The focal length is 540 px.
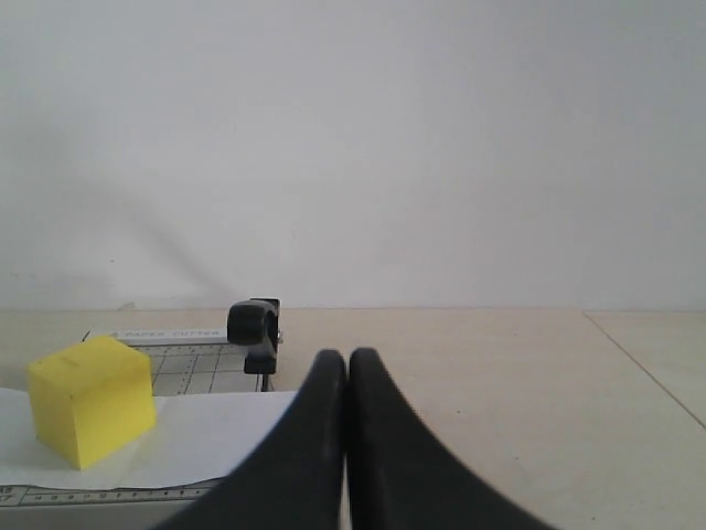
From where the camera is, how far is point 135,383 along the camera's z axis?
40.7 cm

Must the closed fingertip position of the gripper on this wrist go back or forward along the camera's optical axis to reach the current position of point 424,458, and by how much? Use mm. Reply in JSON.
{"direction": "back", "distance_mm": 44}

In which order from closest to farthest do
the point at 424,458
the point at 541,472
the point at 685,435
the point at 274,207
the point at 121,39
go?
the point at 424,458 < the point at 541,472 < the point at 685,435 < the point at 121,39 < the point at 274,207

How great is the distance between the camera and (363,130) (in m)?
0.628

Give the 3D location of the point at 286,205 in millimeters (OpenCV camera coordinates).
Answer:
(-74, -35, 660)

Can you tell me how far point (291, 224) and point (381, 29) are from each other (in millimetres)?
247

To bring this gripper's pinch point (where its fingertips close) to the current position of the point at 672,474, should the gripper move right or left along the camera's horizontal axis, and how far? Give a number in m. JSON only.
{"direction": "right", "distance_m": 0.265}

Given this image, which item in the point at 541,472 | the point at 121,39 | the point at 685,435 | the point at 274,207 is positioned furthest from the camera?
the point at 274,207

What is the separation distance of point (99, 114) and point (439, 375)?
1.538 feet

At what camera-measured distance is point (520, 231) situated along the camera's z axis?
0.683m

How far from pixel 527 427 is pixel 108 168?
0.526m

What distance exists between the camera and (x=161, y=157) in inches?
24.92

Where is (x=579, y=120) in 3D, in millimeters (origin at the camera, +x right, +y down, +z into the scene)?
(267, -131, 632)

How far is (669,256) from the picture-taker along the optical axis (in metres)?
0.702

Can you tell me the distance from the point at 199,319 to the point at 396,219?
27.6cm

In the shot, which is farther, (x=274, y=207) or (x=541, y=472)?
(x=274, y=207)

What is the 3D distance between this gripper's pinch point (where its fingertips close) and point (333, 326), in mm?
557

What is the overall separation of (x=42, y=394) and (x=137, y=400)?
0.208ft

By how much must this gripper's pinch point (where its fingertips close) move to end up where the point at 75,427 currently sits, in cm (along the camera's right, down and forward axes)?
(-18.5, 9.7, 25.4)

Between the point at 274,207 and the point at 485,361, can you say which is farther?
the point at 274,207

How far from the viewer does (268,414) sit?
0.446 meters

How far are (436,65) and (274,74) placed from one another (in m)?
0.179

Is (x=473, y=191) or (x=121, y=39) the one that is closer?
(x=121, y=39)

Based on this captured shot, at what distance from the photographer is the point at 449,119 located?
0.626 m

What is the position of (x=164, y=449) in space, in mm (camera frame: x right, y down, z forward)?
(-135, 159, 407)

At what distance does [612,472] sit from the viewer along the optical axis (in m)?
0.449

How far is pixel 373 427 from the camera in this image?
3.33 inches
